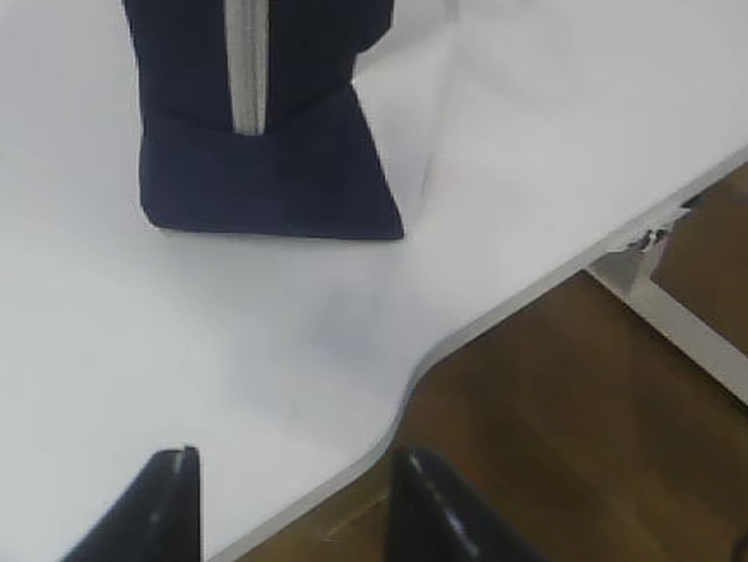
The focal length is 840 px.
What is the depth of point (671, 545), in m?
1.133
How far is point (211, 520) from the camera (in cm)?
35.2
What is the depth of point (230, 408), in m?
0.383
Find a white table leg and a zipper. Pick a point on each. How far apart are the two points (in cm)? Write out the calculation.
White table leg: at (627, 271), depth ~ 135.1 cm
Zipper: at (238, 14), depth ~ 32.2 cm
Offset in the image plane ~ 57.7 cm
Depth offset = 135.1 - 32.2 = 102.9 cm
Distance = sqrt(offset in the image plane**2 + depth offset**2) = sqrt(57.7**2 + 102.9**2) = 118.0 cm
